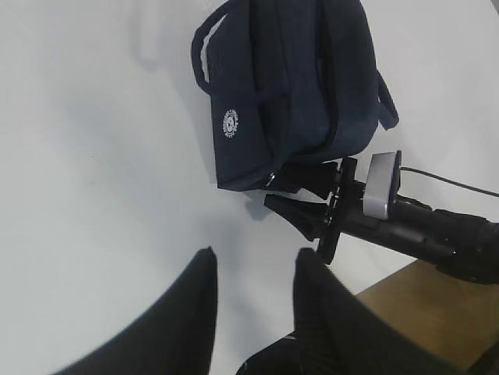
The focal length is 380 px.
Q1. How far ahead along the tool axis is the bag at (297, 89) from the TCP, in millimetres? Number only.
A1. 210

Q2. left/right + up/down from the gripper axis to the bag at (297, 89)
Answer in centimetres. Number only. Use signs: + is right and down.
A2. (3.5, -2.6)

